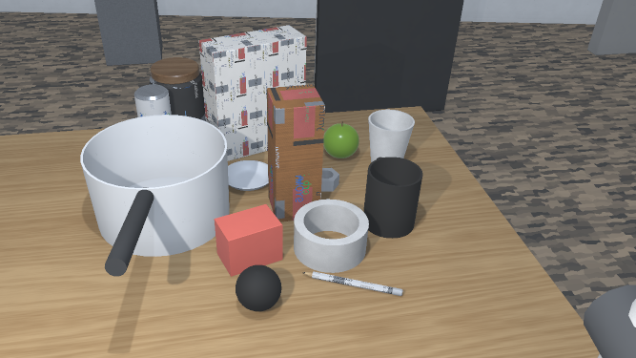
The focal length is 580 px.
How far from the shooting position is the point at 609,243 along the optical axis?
6.374ft

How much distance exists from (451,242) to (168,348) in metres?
0.42

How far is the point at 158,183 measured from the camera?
92.4 cm

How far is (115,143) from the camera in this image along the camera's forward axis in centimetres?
86.5

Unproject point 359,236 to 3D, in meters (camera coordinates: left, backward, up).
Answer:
(-0.054, -0.764, -0.076)

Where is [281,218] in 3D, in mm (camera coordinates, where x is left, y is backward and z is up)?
(54, -855, -58)

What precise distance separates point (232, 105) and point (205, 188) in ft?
0.72

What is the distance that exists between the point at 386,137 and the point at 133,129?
39.9 centimetres

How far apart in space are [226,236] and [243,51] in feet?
1.05

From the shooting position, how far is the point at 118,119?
2.53 metres

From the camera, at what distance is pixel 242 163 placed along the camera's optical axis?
37.93 inches

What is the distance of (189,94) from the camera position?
3.125 feet

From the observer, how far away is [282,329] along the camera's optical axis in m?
0.69

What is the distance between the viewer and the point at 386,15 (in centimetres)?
238.9

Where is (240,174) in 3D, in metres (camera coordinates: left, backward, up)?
(0.128, -0.955, 0.008)

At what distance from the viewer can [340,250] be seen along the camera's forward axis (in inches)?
29.65

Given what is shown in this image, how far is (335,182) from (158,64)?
356 millimetres
